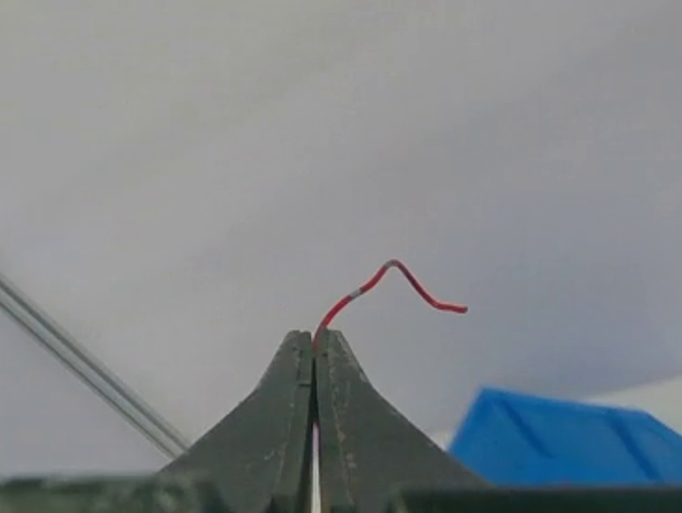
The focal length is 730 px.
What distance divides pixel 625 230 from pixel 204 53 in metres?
0.45

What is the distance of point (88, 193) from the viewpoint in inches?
34.20

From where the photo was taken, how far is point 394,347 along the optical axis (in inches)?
35.85

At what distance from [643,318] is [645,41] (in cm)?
31.3

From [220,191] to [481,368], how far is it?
1.253 feet

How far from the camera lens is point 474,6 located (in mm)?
624

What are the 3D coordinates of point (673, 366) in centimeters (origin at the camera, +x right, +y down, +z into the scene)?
(37.3, 12.4, 82.2)

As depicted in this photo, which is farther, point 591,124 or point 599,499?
point 591,124

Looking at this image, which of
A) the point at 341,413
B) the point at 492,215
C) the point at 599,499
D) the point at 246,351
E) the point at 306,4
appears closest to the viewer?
the point at 599,499

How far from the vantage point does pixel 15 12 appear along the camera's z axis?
0.73 metres

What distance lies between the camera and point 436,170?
0.73m

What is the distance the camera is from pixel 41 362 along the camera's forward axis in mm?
1039

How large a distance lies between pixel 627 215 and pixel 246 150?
1.283 ft

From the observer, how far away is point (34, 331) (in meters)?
1.03

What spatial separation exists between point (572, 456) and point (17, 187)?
0.73 metres

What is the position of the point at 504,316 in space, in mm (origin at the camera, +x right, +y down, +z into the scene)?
(186, 68, 836)

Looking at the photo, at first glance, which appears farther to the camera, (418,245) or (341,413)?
(418,245)

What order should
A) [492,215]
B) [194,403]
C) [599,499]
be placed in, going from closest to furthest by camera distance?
1. [599,499]
2. [492,215]
3. [194,403]

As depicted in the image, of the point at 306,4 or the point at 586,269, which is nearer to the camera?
the point at 306,4

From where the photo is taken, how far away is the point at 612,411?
0.71 meters

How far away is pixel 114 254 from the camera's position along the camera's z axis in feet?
3.03

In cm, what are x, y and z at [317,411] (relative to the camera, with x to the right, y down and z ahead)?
(-0.3, 2.2, 10.3)

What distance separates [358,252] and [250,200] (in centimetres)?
13.5
